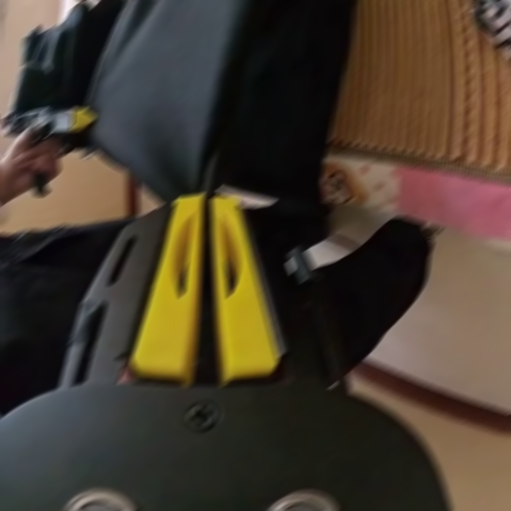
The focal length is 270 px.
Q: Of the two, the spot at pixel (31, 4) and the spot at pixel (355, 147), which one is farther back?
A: The spot at pixel (31, 4)
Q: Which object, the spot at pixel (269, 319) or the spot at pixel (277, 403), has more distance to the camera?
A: The spot at pixel (269, 319)
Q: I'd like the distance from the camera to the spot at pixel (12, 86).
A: About 81.6cm
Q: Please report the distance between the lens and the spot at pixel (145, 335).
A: About 6.6cm
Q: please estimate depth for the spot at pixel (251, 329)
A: About 7.3cm
